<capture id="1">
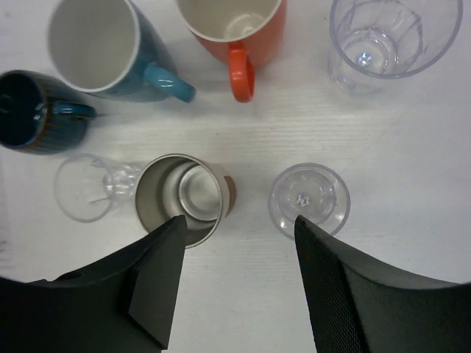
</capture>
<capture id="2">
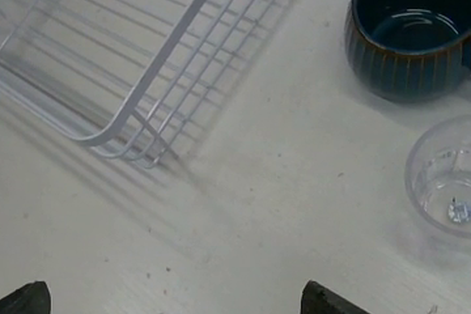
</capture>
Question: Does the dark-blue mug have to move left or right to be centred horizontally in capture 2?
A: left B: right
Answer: A

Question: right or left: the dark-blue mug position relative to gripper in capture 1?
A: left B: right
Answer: A

